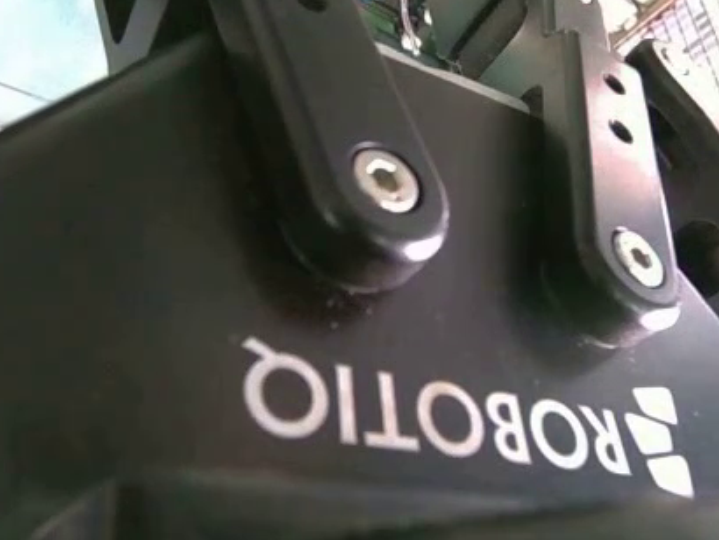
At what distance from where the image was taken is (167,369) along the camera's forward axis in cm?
6.9

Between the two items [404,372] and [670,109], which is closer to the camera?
[404,372]

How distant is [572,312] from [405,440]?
1.33 inches

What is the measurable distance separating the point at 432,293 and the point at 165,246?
3.3cm

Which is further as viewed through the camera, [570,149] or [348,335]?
[570,149]

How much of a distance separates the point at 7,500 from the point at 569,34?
117 mm

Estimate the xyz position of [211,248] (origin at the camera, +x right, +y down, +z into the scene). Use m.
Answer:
(-0.017, -0.003, 0.078)

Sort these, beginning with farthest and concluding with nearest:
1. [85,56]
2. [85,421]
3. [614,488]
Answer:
[85,56]
[614,488]
[85,421]

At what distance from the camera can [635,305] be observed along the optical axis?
0.09m

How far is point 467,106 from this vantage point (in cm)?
11.1

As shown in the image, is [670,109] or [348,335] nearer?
[348,335]

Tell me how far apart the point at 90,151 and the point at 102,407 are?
3.0 centimetres

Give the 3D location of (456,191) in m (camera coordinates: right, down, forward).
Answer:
(0.014, -0.011, 0.099)

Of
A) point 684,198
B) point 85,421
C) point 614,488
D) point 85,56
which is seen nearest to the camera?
point 85,421

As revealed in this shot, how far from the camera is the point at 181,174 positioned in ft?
0.27

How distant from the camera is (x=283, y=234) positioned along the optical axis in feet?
0.27

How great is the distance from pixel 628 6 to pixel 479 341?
0.29 metres

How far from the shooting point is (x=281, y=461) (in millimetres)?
69

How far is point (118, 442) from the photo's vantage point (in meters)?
0.06

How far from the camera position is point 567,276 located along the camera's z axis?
0.10m

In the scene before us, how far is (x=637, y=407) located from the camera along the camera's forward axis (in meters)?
0.10

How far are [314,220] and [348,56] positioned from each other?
1.08 inches

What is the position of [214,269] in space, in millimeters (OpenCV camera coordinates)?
(-16, 0, 77)
